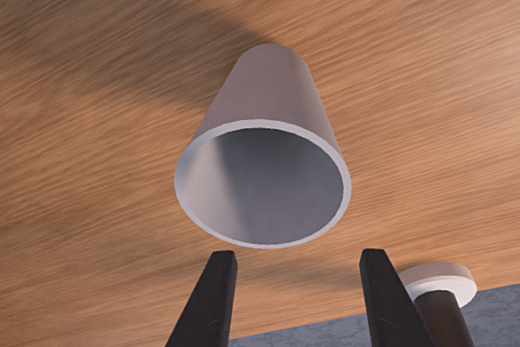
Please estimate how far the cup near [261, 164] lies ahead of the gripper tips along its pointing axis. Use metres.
It's 0.077 metres.

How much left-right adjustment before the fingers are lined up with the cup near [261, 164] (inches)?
Estimate: 0.8 inches left.

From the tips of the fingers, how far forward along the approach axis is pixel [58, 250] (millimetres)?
Roughly 111 millimetres ahead of the tips.

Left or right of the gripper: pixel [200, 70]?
Confirmed: left.

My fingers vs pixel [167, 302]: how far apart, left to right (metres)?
Roughly 0.155 metres left for pixel [167, 302].

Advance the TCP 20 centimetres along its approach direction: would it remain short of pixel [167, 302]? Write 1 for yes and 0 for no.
0

